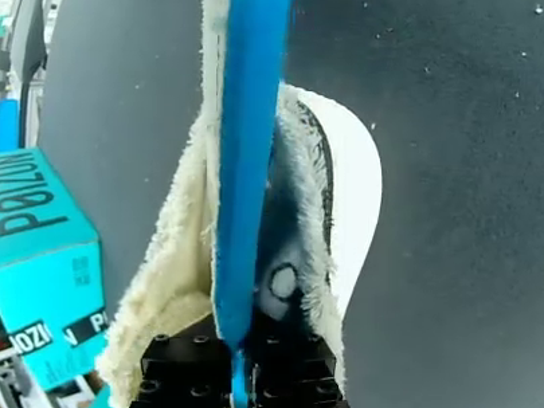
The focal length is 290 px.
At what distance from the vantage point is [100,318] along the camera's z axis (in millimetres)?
343

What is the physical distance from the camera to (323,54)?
12.2cm

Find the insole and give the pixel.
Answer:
(247, 82)

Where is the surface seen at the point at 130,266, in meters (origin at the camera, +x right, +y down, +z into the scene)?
(-0.145, 0.065, 0.263)

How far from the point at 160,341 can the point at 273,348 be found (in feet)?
0.121

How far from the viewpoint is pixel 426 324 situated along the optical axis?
0.377ft

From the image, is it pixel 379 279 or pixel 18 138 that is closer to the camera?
pixel 379 279

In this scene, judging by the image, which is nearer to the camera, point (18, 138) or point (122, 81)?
point (122, 81)

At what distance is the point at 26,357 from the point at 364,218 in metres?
0.444

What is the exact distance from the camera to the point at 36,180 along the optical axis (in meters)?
0.346

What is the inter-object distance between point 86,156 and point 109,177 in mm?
73

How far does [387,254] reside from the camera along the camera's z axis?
123mm

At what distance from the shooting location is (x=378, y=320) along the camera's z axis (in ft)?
0.424

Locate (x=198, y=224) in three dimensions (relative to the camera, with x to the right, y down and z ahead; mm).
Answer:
(-28, 8, 104)

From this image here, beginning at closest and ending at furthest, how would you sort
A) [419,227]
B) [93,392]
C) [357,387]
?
[419,227], [357,387], [93,392]

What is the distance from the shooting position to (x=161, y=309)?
102 mm

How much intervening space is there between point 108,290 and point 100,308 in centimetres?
4.8

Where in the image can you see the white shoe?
[356,189]

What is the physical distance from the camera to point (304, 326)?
92 mm
